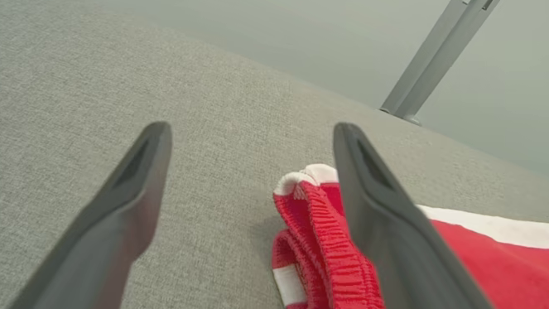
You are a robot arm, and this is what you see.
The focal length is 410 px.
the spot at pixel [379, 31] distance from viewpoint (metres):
0.669
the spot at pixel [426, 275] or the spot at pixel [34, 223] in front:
spot at pixel [426, 275]
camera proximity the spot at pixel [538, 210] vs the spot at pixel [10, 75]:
spot at pixel [10, 75]
